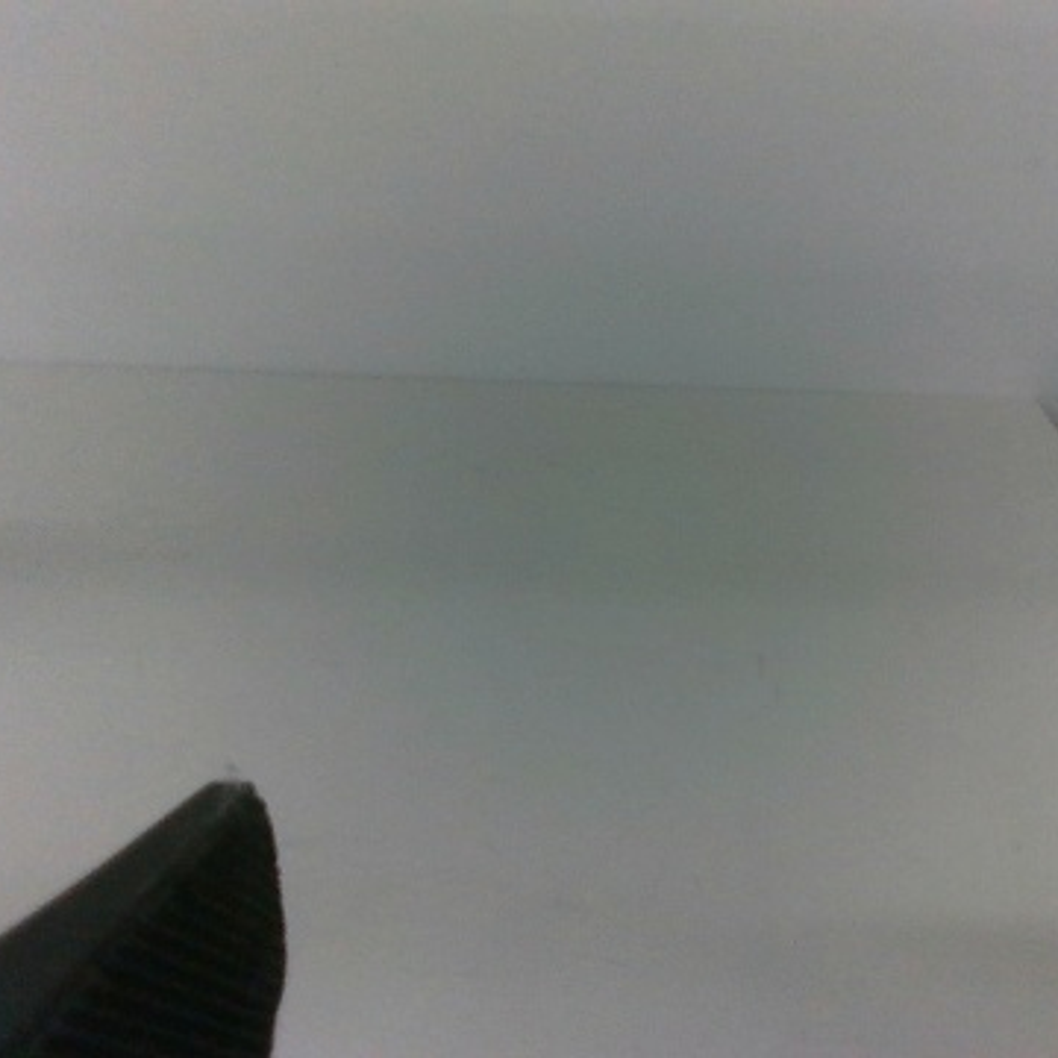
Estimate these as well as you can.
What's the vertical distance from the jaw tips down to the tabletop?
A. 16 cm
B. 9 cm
A.
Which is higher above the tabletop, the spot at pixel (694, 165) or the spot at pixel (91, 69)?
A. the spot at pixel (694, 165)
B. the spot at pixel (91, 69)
B.
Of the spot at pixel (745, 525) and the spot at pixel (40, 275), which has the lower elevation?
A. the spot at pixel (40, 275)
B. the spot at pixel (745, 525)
B.
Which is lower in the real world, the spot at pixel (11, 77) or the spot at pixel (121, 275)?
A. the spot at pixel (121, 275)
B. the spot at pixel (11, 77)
A.
